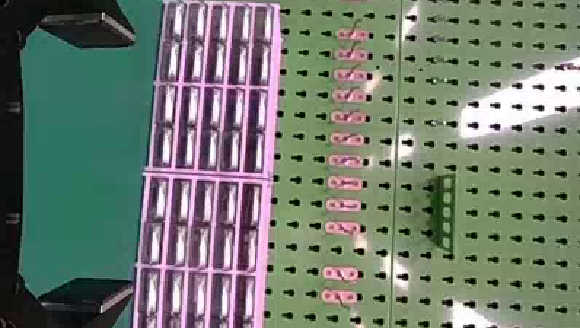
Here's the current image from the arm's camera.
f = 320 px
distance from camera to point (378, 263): 0.69 meters
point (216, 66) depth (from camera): 0.58 meters
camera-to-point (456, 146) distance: 0.72 meters
